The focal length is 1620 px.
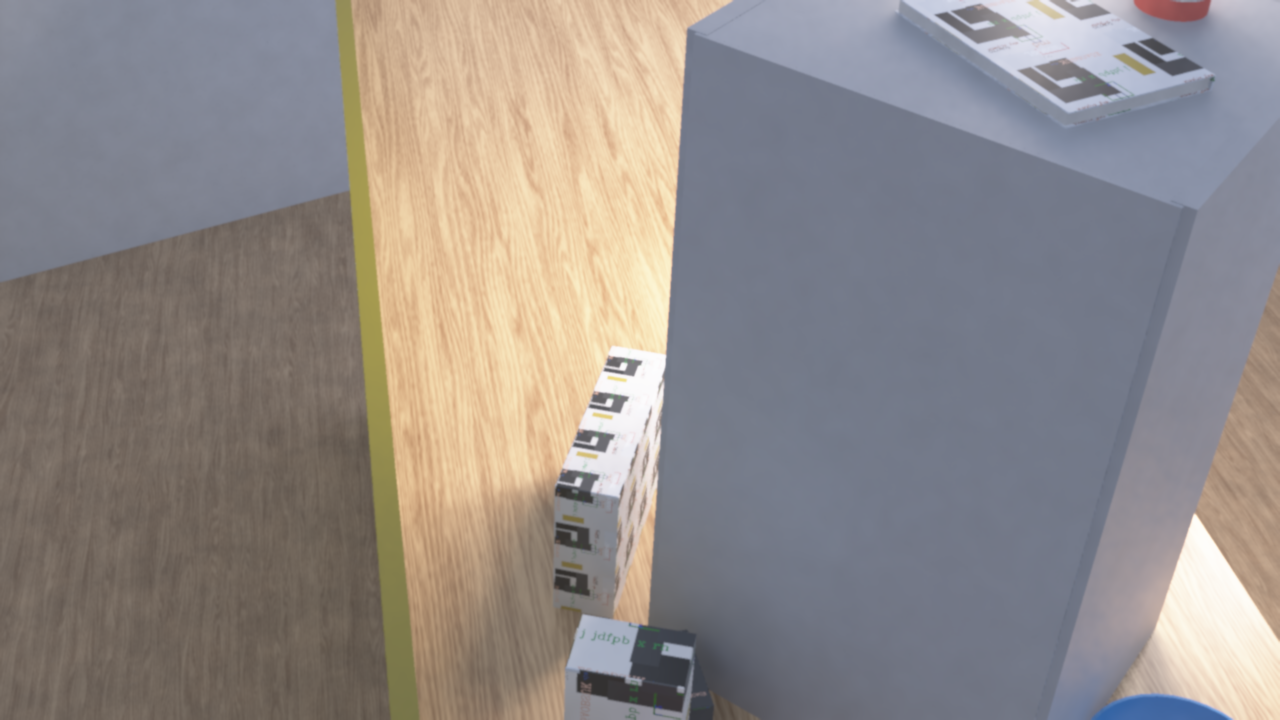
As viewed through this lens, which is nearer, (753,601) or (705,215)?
(705,215)

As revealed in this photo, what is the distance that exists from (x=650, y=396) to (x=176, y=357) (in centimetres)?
190.2

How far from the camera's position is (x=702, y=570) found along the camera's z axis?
4.490ft

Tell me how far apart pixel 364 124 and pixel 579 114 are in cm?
29.7

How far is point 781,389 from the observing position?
1.210 meters

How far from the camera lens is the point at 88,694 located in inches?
98.80

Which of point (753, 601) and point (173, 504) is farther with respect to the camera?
point (173, 504)

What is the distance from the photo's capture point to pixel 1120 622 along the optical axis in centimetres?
132.8

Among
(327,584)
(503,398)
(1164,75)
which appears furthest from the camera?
(327,584)

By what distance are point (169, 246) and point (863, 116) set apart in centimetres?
271.2

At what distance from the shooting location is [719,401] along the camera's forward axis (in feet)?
4.122

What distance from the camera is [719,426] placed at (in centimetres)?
127.0

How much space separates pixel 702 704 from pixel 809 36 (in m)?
0.561

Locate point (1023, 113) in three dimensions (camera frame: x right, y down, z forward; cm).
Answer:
(24.3, -15.6, 102.8)

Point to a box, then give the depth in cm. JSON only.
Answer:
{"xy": [608, 484], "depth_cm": 142.7}

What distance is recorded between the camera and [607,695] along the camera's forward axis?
1.246 metres

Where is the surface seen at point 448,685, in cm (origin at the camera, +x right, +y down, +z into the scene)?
(-17.0, 28.8, 143.5)

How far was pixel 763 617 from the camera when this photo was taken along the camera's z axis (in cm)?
135.0
